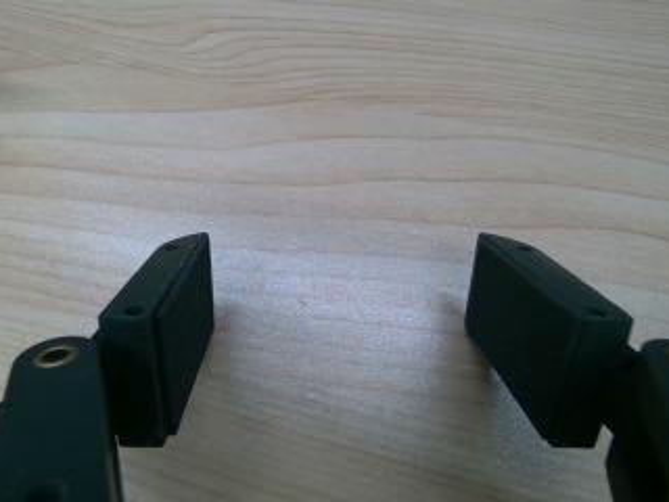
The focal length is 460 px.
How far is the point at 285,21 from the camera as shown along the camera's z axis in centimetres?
16.2

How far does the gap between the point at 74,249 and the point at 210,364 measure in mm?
49

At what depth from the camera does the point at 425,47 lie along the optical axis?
16.0cm

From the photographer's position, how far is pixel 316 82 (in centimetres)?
14.8

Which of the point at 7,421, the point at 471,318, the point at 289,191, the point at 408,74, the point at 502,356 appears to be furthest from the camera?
the point at 408,74

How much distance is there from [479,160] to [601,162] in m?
0.036

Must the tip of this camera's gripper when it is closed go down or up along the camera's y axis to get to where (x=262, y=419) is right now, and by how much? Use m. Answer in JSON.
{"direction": "down", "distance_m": 0.030}

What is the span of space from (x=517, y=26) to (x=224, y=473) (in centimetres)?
17.2

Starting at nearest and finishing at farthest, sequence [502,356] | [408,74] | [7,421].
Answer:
[7,421] → [502,356] → [408,74]

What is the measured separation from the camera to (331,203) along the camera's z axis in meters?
0.127

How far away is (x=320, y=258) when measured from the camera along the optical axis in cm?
11.8

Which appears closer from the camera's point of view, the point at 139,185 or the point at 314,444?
the point at 314,444

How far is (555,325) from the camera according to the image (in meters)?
0.071

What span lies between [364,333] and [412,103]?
0.078 m

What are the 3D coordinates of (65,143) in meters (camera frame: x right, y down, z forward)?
(-0.080, -0.032, 0.130)

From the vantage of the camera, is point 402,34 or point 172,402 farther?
point 402,34

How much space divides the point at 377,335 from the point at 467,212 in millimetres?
45

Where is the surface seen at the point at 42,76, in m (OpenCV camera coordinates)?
(-0.096, -0.058, 0.143)

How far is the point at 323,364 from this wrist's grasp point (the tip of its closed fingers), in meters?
0.022

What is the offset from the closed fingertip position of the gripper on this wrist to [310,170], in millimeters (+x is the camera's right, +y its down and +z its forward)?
(-8, -30, 19)

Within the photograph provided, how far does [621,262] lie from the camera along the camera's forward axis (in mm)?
123

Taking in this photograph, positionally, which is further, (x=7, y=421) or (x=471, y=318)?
(x=471, y=318)

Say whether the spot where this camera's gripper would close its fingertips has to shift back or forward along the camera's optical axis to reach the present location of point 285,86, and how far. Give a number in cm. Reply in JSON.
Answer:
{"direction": "forward", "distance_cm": 3.4}

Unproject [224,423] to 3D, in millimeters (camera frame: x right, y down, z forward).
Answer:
(-24, 38, 98)

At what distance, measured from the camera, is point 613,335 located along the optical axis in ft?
0.218

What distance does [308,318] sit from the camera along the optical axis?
0.110m

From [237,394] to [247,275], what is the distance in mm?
30
